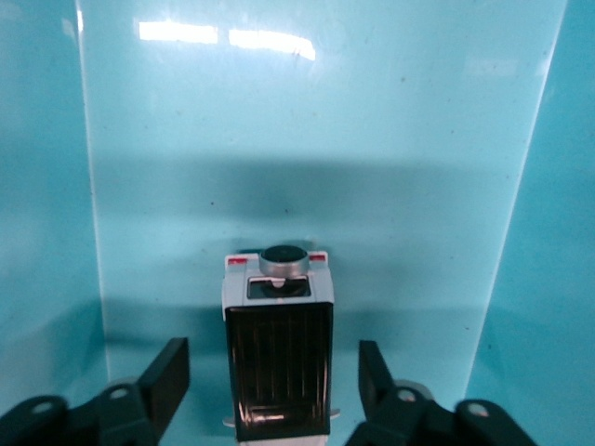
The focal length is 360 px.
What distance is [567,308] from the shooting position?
15.7 centimetres

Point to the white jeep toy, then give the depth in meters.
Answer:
[279, 359], 0.153 meters

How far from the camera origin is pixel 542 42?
6.68 inches

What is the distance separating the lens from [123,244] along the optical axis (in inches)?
7.11

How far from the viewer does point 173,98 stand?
16.3cm

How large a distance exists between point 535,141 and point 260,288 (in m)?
0.153

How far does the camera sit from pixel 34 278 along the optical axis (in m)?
0.140

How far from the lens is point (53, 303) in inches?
5.97

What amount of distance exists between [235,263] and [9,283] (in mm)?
85

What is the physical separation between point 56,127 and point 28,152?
0.062 ft

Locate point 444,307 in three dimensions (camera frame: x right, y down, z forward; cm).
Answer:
(8.4, 4.8, 20.9)

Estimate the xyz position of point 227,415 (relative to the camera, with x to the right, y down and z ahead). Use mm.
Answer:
(-44, 116, 216)

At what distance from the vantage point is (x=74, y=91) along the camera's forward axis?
0.154 meters

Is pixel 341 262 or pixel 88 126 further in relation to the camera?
pixel 341 262

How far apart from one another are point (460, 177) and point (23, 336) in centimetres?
20.7

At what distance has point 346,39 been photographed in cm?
16.2

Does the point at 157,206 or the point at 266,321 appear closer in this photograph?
the point at 266,321
